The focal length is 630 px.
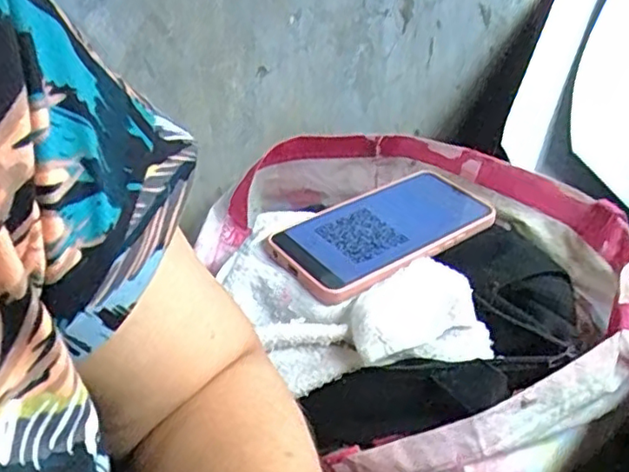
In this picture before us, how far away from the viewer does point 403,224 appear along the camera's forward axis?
46.3 cm

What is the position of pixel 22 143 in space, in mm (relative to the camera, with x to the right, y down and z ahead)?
(-87, -27, 188)

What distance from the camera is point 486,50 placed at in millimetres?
1126

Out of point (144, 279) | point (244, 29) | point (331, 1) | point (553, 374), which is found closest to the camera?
point (144, 279)

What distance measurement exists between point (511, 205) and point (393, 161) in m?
0.118

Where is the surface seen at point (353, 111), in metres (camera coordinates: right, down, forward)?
(0.050, -0.160, 0.817)

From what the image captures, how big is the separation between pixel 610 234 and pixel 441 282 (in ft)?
0.472

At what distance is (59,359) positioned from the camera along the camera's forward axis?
7.94 inches

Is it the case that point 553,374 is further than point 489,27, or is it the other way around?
point 489,27

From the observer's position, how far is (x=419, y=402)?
36.1 centimetres

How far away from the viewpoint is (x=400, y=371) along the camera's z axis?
0.373 m

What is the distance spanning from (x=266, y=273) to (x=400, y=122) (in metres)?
0.502

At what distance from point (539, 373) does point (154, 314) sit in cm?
22.3

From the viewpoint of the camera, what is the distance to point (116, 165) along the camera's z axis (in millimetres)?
227

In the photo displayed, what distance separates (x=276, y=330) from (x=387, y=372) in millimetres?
71

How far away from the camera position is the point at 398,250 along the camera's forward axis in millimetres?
444

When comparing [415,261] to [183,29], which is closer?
[415,261]

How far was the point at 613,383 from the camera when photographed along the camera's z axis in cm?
37.6

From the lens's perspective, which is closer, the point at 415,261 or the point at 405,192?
the point at 415,261

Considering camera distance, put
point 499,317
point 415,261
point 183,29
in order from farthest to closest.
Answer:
1. point 183,29
2. point 415,261
3. point 499,317

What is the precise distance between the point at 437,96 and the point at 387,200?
0.549m

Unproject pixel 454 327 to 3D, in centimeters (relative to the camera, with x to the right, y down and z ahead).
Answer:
(8.4, 5.4, 37.8)

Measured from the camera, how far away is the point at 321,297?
0.410m
